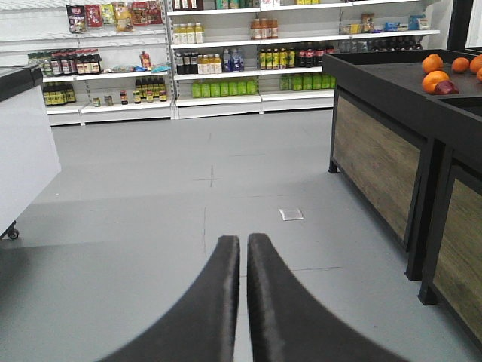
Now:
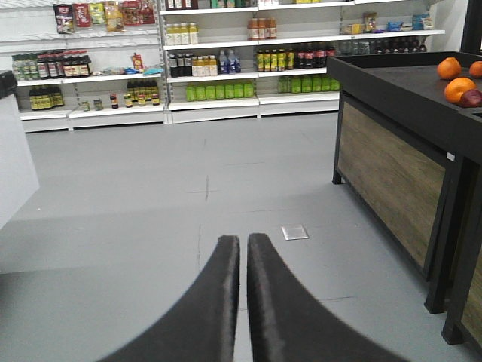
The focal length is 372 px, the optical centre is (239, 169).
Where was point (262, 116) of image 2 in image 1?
[264, 112]
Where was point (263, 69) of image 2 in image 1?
[266, 67]
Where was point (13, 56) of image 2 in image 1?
[29, 55]
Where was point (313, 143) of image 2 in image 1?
[312, 137]
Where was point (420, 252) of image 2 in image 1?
[401, 226]
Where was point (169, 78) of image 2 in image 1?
[175, 75]
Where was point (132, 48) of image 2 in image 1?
[140, 47]
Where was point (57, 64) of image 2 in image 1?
[70, 62]
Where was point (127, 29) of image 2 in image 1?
[136, 29]
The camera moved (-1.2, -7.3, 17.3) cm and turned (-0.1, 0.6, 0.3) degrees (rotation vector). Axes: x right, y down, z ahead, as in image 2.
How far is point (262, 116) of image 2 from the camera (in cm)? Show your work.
In image 1: (264, 112)
Lens distortion: small
Without the rotation = (264, 112) rotated by (0.1, -0.6, -0.3) degrees = (260, 111)
Shift in y = 111 − 116 = -5 px, too small to triangulate
Estimated depth ≈ 381.8 cm
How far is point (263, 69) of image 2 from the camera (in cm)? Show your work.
In image 1: (266, 67)
Lens distortion: small
Without the rotation = (266, 67) rotated by (0.1, -0.6, -0.3) degrees = (262, 66)
Shift in y = 66 − 69 = -3 px, too small to triangulate
Estimated depth ≈ 378.8 cm
